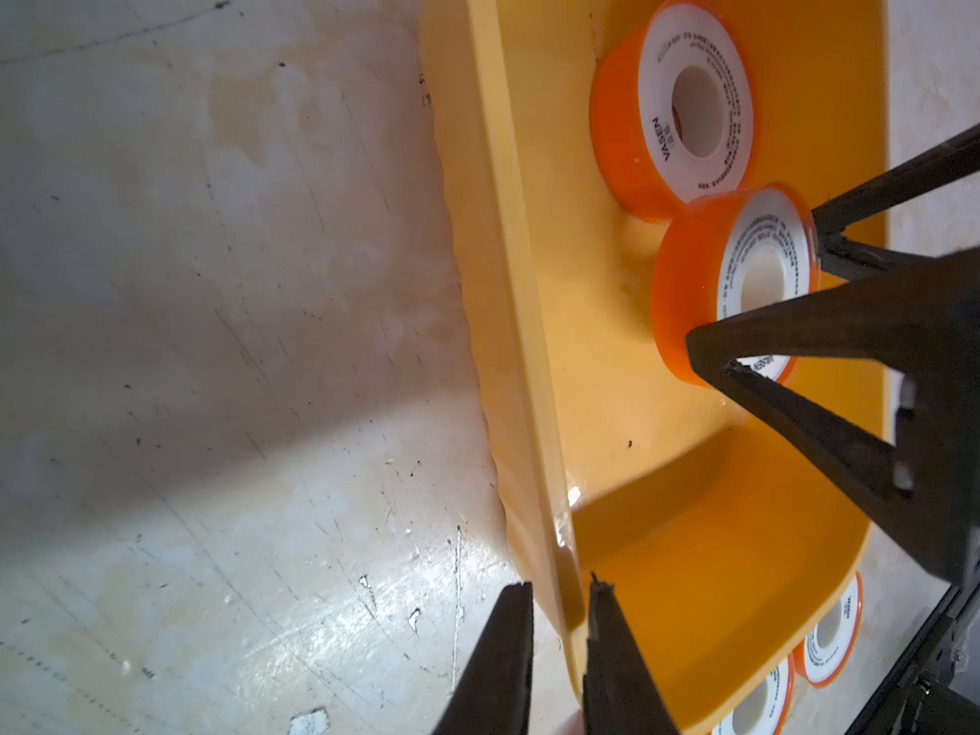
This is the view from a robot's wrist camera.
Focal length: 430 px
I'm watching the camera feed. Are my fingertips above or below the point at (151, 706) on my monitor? The fingertips appear above the point at (151, 706) in the photo.
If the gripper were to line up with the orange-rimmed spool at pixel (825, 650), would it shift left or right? It's right for the orange-rimmed spool at pixel (825, 650).
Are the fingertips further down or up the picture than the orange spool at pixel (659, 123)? The fingertips are further down in the picture.
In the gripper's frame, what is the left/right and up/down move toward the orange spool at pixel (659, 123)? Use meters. The sideways and vertical offset from the gripper's axis to the orange spool at pixel (659, 123) is 0.038 meters right and 0.092 meters up.
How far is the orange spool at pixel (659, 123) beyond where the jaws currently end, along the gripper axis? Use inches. Close to 4.3 inches.
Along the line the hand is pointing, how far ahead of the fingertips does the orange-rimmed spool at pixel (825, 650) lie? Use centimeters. Roughly 9.7 centimeters.
